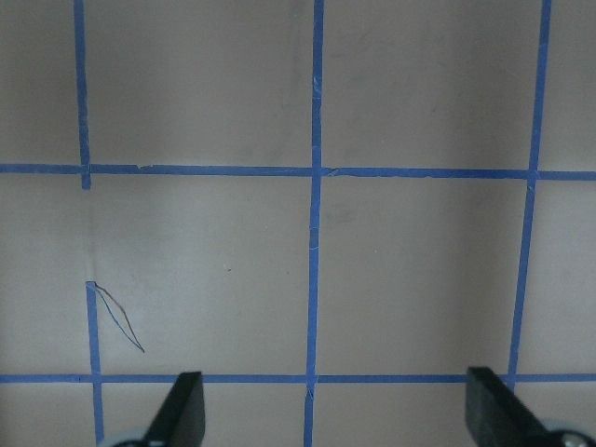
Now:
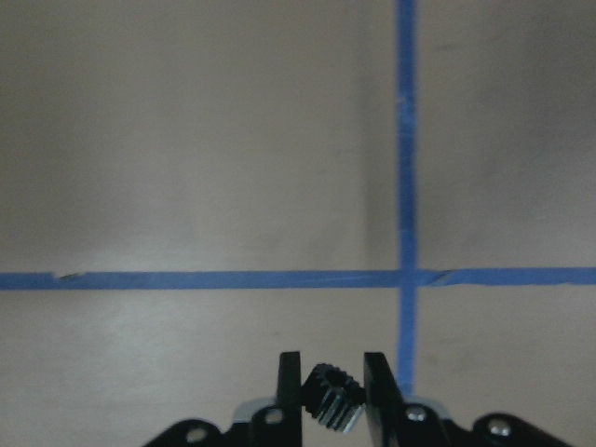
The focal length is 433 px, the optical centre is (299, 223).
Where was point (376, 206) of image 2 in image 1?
[300, 134]
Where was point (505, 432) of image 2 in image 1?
on the gripper
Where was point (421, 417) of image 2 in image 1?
on the gripper
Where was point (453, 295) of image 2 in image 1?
[339, 181]
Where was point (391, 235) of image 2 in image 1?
[308, 149]
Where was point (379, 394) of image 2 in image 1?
on the gripper
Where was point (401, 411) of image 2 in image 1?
on the gripper
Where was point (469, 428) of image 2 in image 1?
on the gripper
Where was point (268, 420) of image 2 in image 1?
on the gripper
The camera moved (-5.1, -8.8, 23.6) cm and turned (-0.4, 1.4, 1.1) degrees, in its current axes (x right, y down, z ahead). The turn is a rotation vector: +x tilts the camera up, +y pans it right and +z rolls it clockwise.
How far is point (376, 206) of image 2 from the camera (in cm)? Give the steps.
Match in image 1: (300, 134)
Lens distortion: small
With the camera's turn undone = (300, 134) rotated by (0.4, -1.4, -1.1) degrees = (288, 131)
Parallax in x = 288 − 376 = -88 px
Pixels from centre = 288 − 299 = -11 px
Depth = (focal length × move right − pixels from centre × move ahead) ÷ parallax = (433 × (-5.1) − (-11) × 23.6) ÷ (-88) = (-2208.3 − (-259.6)) ÷ (-88) = -1948.7 ÷ (-88) = 22.1 cm
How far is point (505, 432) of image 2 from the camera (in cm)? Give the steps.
Match in image 1: it moves with the camera, so can't triangulate
Estimated depth ≈ 10.2 cm
